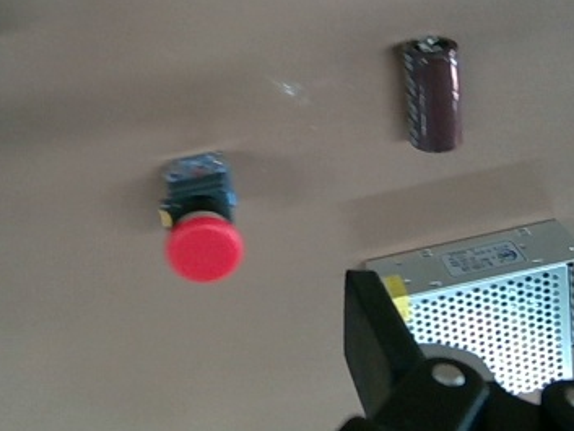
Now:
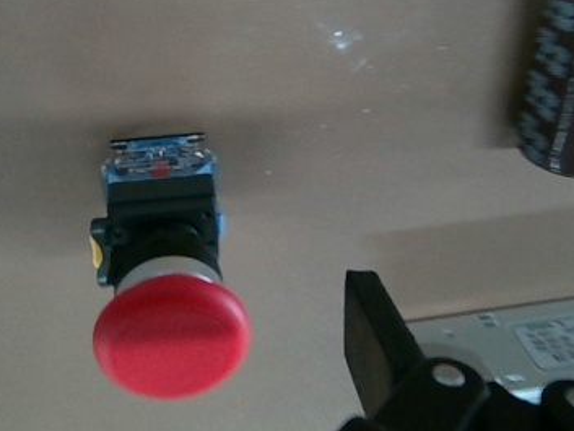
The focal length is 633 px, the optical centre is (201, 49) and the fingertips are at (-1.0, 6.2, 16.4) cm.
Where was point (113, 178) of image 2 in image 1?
[171, 179]
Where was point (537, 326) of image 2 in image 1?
[456, 253]
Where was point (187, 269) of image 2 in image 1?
[209, 215]
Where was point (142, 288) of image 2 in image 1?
[186, 226]
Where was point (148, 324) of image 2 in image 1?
[191, 242]
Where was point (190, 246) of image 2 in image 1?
[212, 206]
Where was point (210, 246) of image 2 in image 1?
[223, 207]
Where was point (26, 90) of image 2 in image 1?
[119, 138]
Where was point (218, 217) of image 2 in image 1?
[228, 193]
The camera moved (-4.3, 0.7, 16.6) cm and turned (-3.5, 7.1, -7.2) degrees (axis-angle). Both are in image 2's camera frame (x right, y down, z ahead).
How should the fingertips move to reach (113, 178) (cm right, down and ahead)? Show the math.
In image 1: (171, 179)
Lens distortion: small
With the camera's turn undone = (171, 179) rotated by (3.5, -7.1, 7.2) degrees = (79, 131)
Disparity in y = 131 - 178 = -47 px
Pixels from centre = 131 - 49 = 82 px
Depth = (focal length × move down - pixels from centre × move ahead) / disparity = (633 × 0.7 - 82 × 16.6) / (-47) = (443.1 - 1361.2) / (-47) = -918.1 / (-47) = 19.5 cm
Right of the camera = (x - centre x) × depth / focal length = (113 - 201) × 19.5 / 633 = -2.7 cm
Down from the camera = (y - centre y) × depth / focal length = (178 - 49) × 19.5 / 633 = 4.0 cm
Offset = (right, down, depth) - fingertips = (-2.7, 4.0, 19.5) - (-1.0, 6.2, 16.4) = (-1.7, -2.2, 3.1) cm
Would the fingertips close on that exact spot? no
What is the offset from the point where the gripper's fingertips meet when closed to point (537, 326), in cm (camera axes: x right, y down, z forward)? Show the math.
In image 1: (456, 253)
Lens distortion: small
With the camera's turn undone = (456, 253) rotated by (3.5, -7.1, 7.2) degrees = (342, 228)
Disparity in x = 342 - 537 = -195 px
Pixels from centre = 342 - 201 = 141 px
Depth = (focal length × move right - pixels from centre × move ahead) / disparity = (633 × (-4.3) - 141 × 16.6) / (-195) = (-2721.9 - 2340.6) / (-195) = -5062.5 / (-195) = 26.0 cm
Right of the camera ≈ 14.0 cm
Down from the camera ≈ 11.5 cm
Offset = (right, down, depth) - fingertips = (14.0, 11.5, 26.0) - (-1.0, 6.2, 16.4) = (15.0, 5.3, 9.6) cm
Would the fingertips close on that exact spot? no
